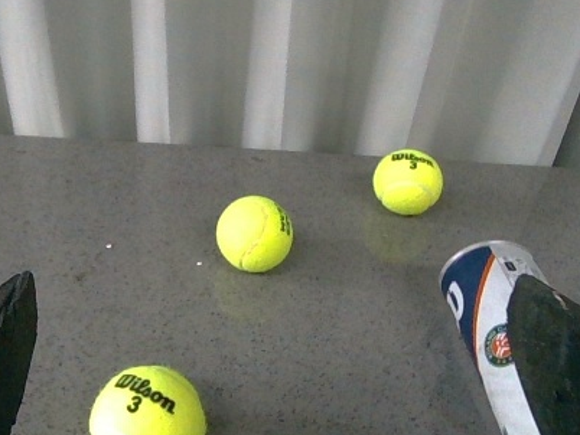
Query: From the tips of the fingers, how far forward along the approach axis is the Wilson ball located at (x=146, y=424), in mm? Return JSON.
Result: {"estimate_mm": 129}
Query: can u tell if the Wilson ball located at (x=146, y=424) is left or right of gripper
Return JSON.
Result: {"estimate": "left"}
